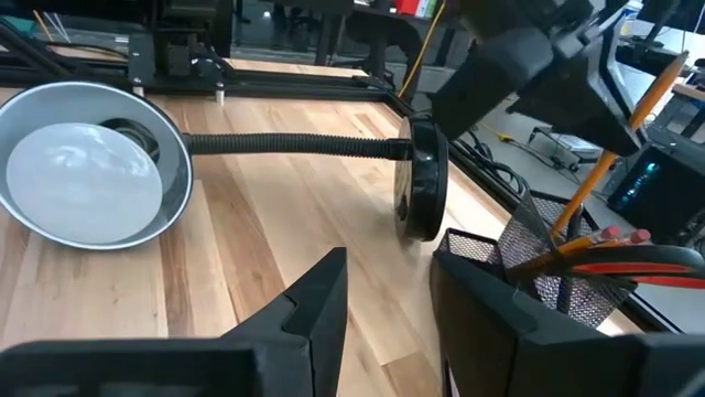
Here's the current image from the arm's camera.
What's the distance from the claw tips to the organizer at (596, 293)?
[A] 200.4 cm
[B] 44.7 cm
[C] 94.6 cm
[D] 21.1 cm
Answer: [D] 21.1 cm
